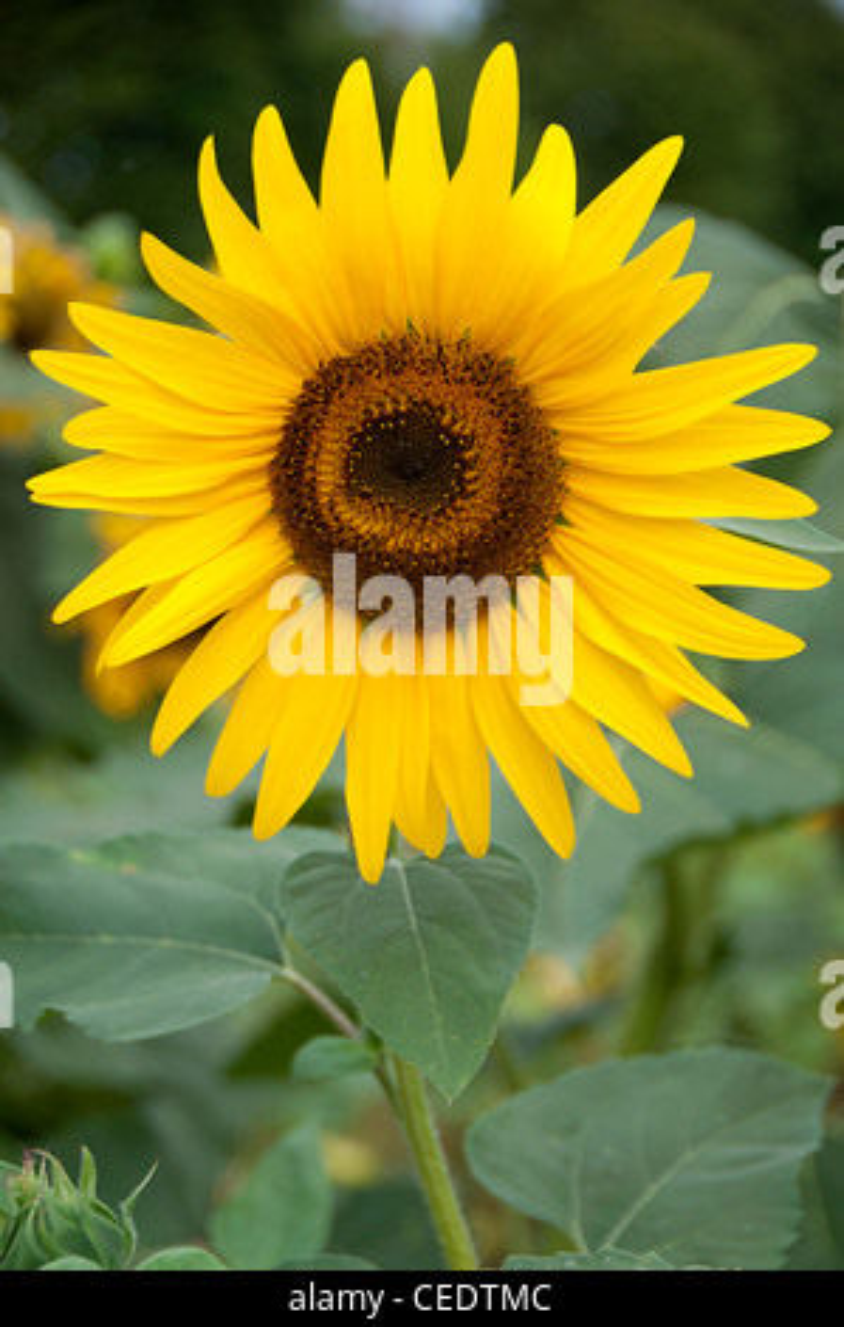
Estimate the camera's range to the spot at (331, 230).
Answer:
Around 17.8 in.
Determine the distance from the plant stalk seen at (433, 1167) to the green leaf seen at (661, 1156).
Answer:
Around 3.2 in.
What distance separates the dark brown disc florets from the camera?
Answer:
Around 20.0 in.
